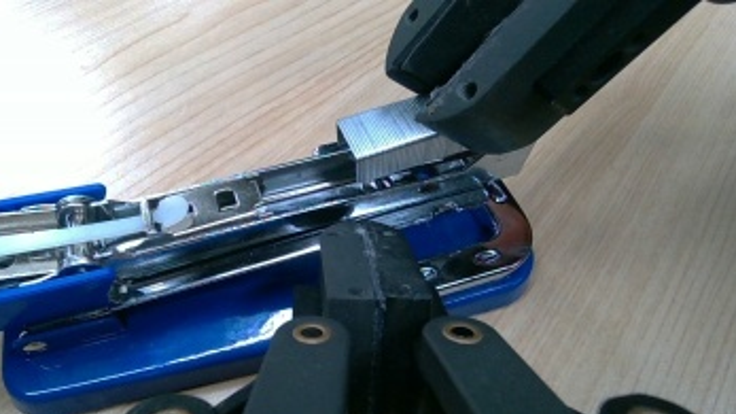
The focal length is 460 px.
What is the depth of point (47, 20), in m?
0.193
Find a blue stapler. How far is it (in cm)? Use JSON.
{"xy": [132, 291], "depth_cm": 9.7}
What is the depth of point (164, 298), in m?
0.101
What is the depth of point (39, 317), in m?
0.091
